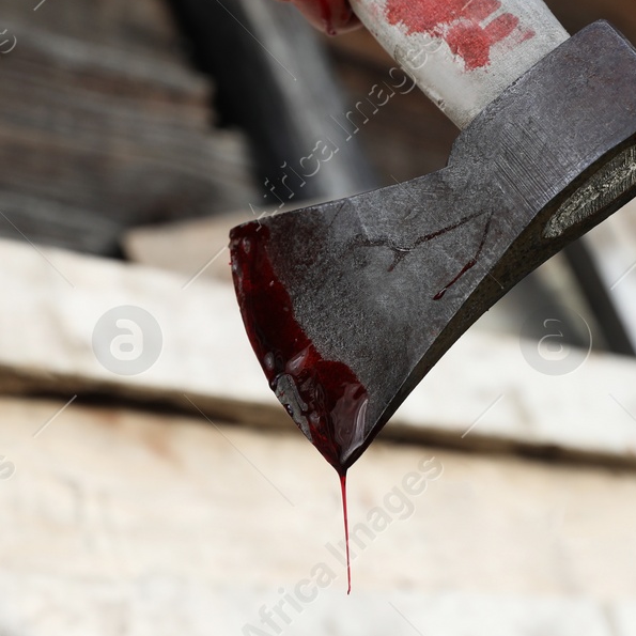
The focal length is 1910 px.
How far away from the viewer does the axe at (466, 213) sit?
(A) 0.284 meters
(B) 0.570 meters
B
